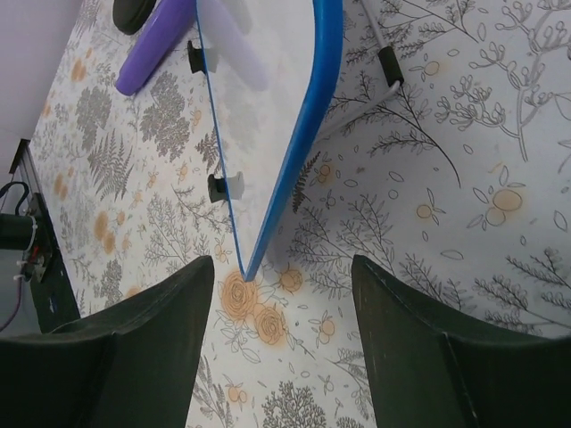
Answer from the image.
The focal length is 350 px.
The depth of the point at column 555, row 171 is 167 millimeters.
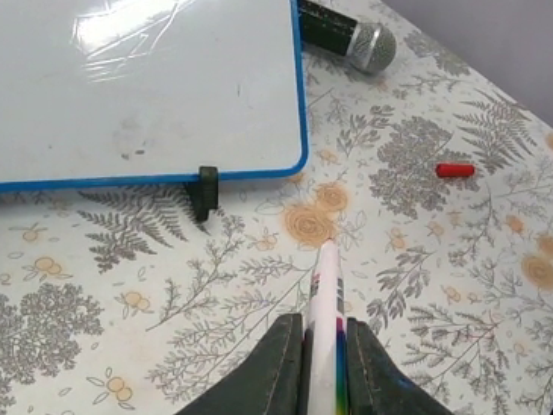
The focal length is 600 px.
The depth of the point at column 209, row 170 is 433 millimeters.
